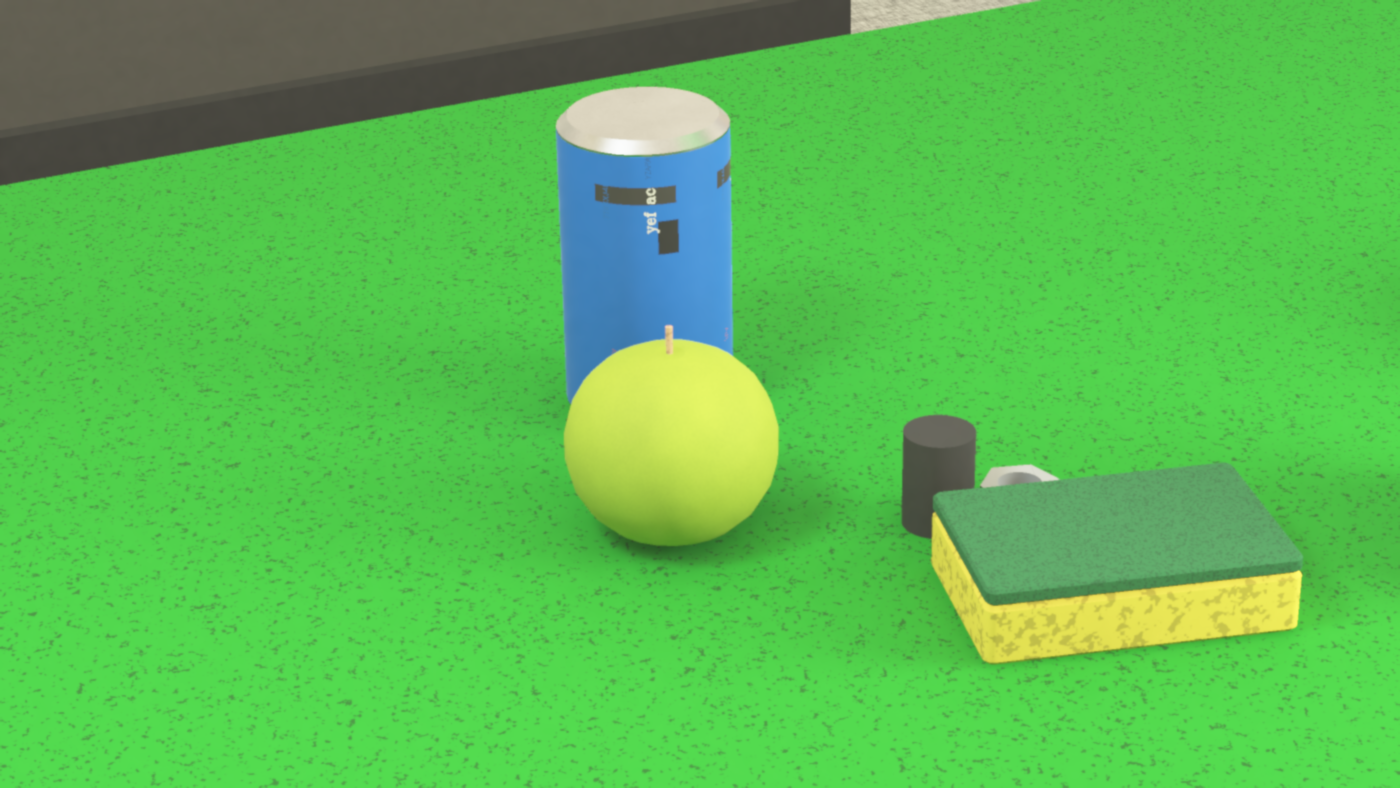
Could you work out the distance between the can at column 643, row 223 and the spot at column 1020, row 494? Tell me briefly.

It comes to 17.8cm.

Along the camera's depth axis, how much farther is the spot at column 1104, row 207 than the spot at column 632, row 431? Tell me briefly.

Around 31.9cm, I think.

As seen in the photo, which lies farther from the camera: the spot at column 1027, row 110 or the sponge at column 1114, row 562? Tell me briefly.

The spot at column 1027, row 110.

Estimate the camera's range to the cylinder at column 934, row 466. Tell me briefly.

That's 98.7cm.

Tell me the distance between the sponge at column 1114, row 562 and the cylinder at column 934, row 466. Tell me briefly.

Roughly 8.9cm.

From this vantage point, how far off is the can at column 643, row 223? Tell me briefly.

That's 103.4cm.

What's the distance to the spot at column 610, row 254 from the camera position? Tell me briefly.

About 104.3cm.

